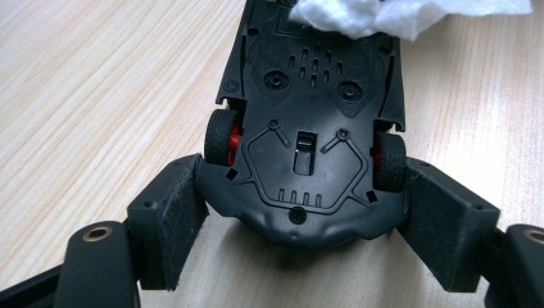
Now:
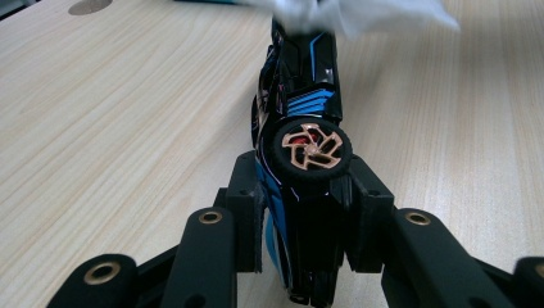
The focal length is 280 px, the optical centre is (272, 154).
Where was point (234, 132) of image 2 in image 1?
hidden
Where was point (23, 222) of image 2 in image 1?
[36, 194]
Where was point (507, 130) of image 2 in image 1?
out of view
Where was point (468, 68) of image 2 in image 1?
out of view
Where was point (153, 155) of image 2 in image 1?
[158, 118]
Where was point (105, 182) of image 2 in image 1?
[112, 150]
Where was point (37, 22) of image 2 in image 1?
out of view
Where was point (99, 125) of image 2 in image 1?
[102, 89]
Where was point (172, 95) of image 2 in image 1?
[175, 50]
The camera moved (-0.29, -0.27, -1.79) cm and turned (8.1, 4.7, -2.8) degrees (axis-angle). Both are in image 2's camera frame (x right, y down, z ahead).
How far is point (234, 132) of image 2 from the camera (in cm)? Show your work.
Same point in image 1: hidden, so can't triangulate
Depth ≈ 17.4 cm
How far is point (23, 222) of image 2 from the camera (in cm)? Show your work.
Same point in image 1: (36, 194)
Lens distortion: small
Without the rotation = (36, 194) rotated by (-8.1, -4.7, 2.8) degrees = (-17, 227)
Shift in x = -17 − 23 = -40 px
Pixels from centre = -17 − 272 = -289 px
Depth = (focal length × move right − pixels from centre × move ahead) ÷ shift = (280 × (-0.29) − (-289) × (-1.79)) ÷ (-40) = (-81.2 − 517.31) ÷ (-40) = -598.51 ÷ (-40) = 15.0 cm
